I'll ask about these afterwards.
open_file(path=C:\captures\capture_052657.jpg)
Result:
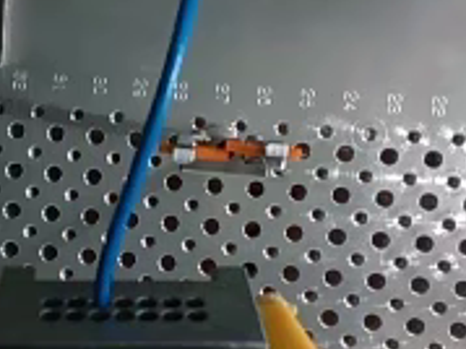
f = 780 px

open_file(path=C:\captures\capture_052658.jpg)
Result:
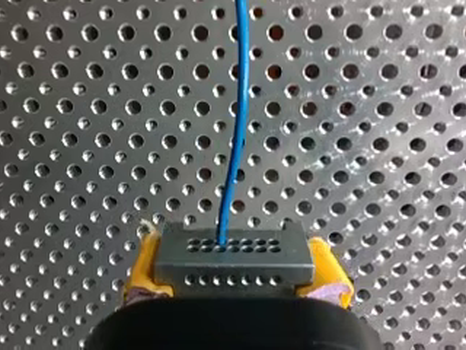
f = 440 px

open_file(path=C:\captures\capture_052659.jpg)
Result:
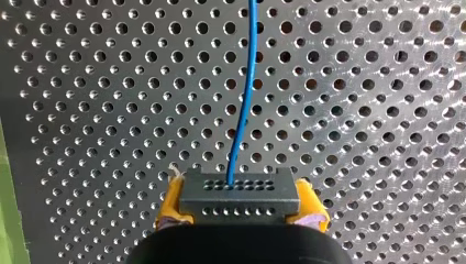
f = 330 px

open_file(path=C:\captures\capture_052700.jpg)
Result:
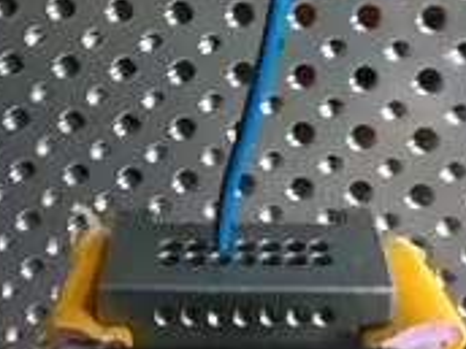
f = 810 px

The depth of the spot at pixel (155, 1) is 26.3 cm.
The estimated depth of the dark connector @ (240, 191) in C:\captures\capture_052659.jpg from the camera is 11.2 cm.
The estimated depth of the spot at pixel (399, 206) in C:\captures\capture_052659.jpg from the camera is 28.0 cm.
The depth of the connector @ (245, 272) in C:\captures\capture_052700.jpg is 11.2 cm.
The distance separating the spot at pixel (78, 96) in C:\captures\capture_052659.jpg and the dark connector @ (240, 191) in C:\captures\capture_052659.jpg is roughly 20.9 cm.
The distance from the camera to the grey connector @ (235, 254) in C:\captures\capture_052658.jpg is 11.1 cm.
